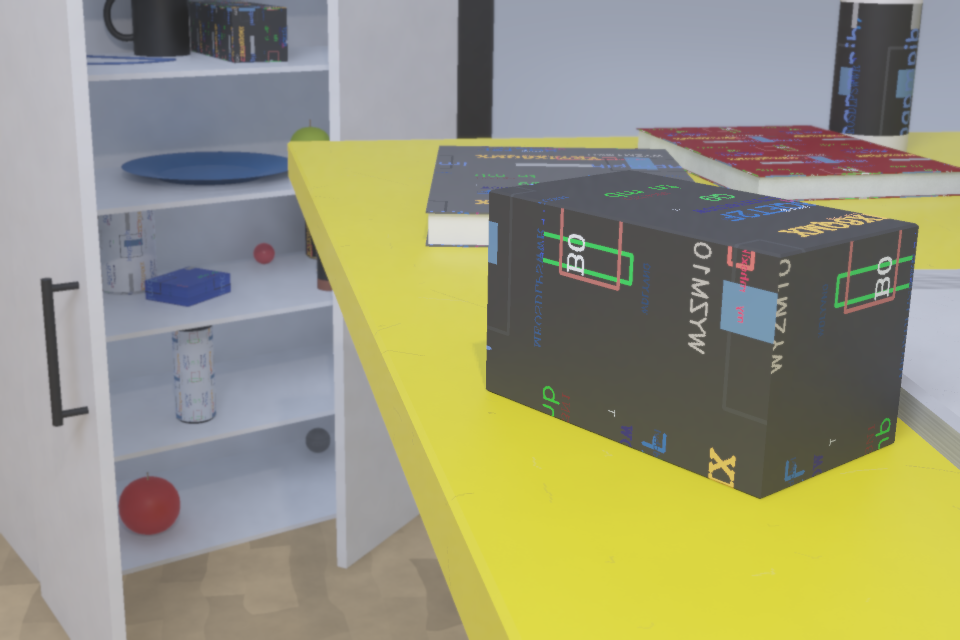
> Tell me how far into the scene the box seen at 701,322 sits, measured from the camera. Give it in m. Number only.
0.37
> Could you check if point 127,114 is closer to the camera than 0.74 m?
No.
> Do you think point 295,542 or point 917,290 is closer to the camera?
point 917,290
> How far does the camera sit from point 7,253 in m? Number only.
1.51
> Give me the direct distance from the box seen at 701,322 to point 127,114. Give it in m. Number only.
1.54
